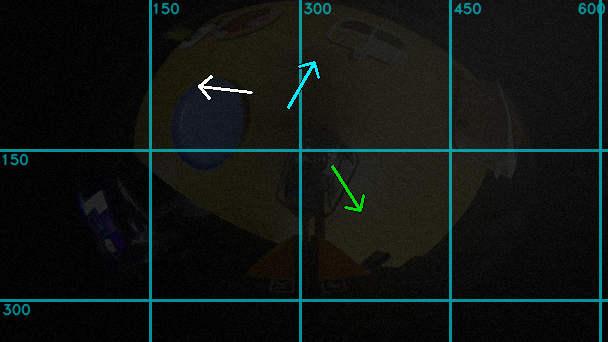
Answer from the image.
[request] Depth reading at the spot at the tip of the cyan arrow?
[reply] 21.1 centimeters.
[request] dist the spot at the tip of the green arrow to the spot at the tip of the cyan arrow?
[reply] 33.8 centimeters.
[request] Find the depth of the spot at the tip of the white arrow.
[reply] 21.1 centimeters.
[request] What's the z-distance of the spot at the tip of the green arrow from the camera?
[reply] 28.9 centimeters.
